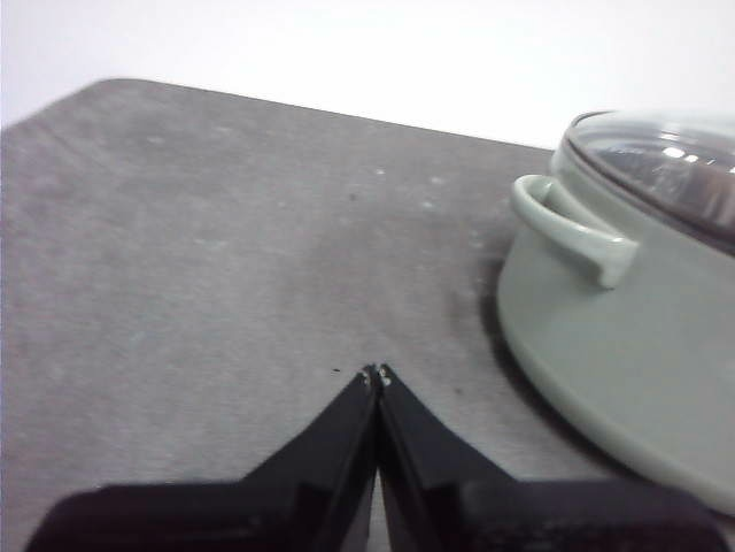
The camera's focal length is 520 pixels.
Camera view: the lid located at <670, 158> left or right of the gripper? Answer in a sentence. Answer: For the lid located at <670, 158>, it's right.
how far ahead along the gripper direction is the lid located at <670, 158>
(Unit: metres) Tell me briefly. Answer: Something like 0.261 m.
